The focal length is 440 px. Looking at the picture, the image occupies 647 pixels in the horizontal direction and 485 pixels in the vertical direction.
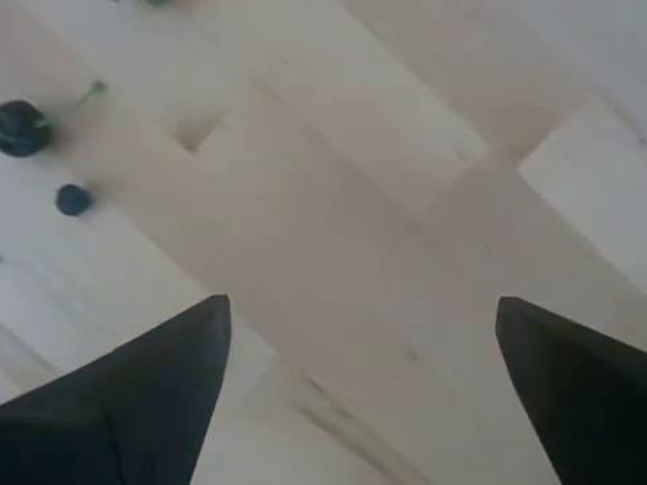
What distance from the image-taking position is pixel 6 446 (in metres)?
0.04

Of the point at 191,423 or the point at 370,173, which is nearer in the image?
the point at 191,423

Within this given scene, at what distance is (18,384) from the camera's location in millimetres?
248

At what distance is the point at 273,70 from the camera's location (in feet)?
0.65

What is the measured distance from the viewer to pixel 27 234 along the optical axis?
229 millimetres

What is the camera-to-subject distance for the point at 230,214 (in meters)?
0.21

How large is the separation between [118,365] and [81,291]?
0.19 meters

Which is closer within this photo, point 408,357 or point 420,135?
point 420,135

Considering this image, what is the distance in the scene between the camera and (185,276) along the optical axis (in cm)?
22.3

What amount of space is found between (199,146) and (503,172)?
142 millimetres

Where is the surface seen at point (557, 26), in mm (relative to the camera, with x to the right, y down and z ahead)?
(99, -91, 180)

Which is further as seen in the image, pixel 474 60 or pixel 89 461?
pixel 474 60

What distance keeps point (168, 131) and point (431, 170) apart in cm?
12.6

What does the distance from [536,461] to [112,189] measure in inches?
10.03

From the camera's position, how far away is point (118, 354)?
7.0 cm

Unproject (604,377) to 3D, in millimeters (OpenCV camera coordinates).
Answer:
(46, 22, 69)

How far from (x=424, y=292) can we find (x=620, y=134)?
11.0 centimetres

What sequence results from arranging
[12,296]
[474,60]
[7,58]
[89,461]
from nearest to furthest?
[89,461] < [474,60] < [7,58] < [12,296]

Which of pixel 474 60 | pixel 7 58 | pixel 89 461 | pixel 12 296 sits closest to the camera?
pixel 89 461

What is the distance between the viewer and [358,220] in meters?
0.21

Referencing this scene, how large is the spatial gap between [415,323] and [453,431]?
62 mm

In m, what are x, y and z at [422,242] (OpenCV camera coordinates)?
(0.047, 0.000, 0.205)

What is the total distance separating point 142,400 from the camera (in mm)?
62
